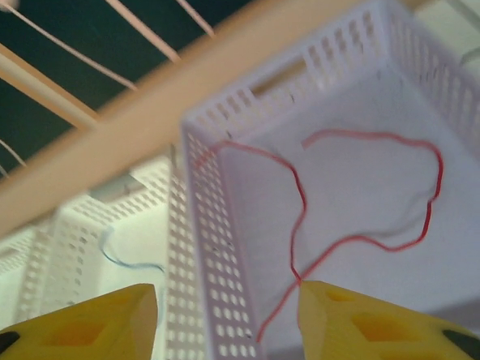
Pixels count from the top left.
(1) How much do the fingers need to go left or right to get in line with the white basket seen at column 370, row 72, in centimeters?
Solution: 16.9 cm to the right.
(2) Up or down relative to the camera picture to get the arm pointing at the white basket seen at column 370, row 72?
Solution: Up.
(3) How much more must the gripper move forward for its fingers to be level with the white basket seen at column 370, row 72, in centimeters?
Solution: 31.4 cm.
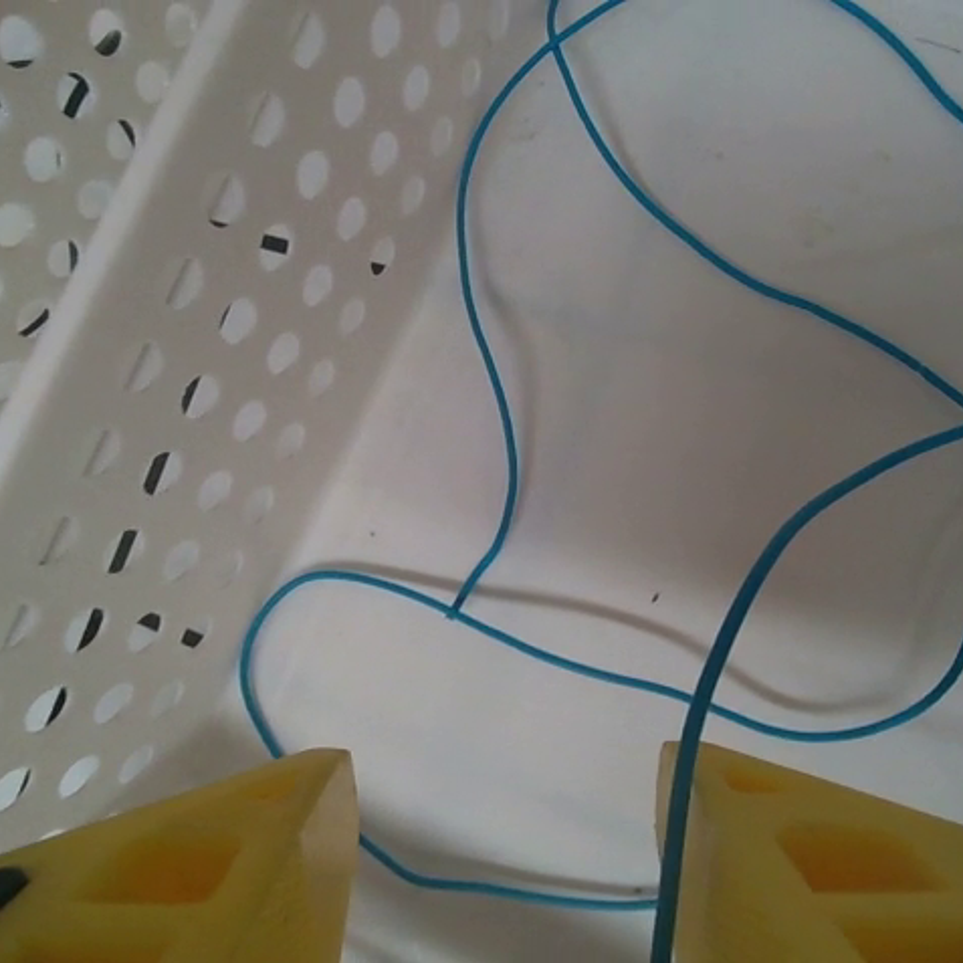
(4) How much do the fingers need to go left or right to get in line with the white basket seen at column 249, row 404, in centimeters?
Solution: 4.9 cm to the left.
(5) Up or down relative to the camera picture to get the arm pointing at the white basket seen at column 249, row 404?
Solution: Up.
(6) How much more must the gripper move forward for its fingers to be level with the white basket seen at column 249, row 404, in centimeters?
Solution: 7.8 cm.
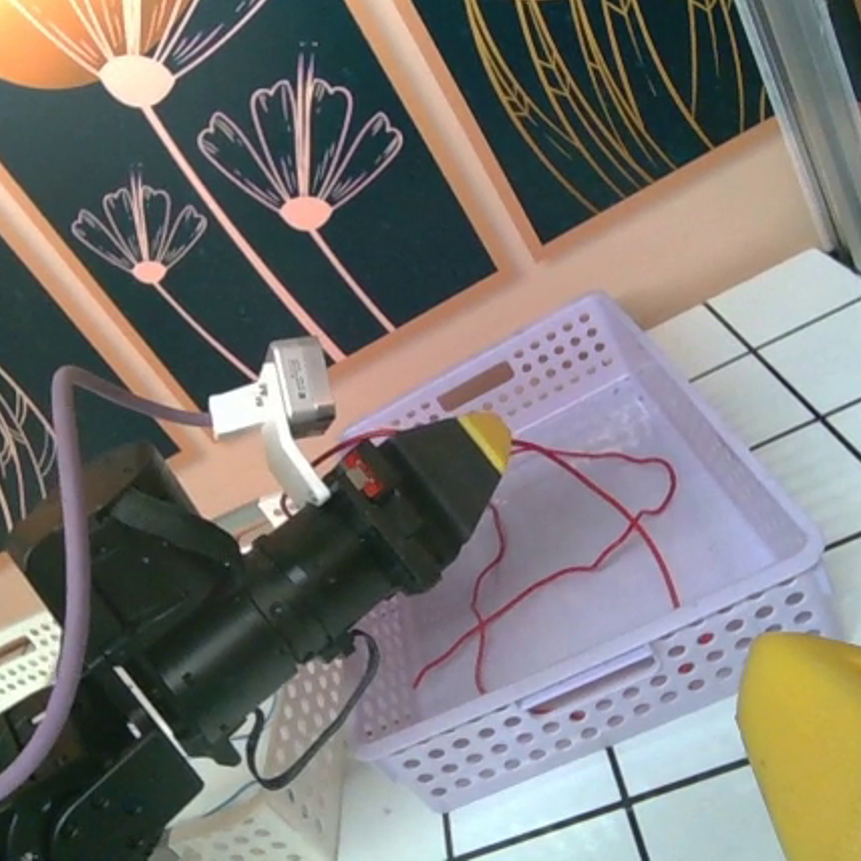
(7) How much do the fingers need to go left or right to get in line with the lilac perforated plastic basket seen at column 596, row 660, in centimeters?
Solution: 12.5 cm to the right.
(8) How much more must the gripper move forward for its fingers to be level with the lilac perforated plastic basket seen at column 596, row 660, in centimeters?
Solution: 21.3 cm.
